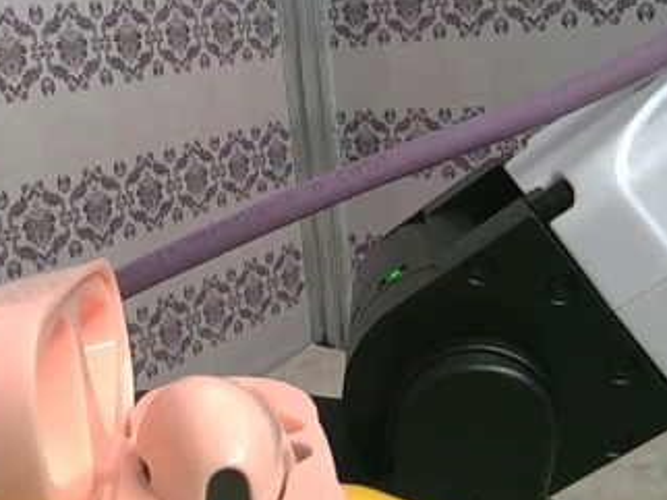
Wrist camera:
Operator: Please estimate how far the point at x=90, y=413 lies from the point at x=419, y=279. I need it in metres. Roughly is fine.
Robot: The Euclidean distance from the point at x=90, y=413 to the point at x=419, y=279 measures 0.12 metres.
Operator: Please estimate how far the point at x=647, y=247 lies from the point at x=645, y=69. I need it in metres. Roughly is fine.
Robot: The Euclidean distance from the point at x=647, y=247 to the point at x=645, y=69 measures 0.04 metres.
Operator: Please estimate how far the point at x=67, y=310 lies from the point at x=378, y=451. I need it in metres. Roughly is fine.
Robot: The Euclidean distance from the point at x=67, y=310 to the point at x=378, y=451 measures 0.13 metres.
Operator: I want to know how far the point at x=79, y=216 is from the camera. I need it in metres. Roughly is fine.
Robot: The camera is separated from the point at x=79, y=216 by 0.66 metres.
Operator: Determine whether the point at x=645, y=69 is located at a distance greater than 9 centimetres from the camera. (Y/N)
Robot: Y
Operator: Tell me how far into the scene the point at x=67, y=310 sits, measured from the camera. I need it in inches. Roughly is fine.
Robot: The distance from the camera to the point at x=67, y=310 is 3 inches.
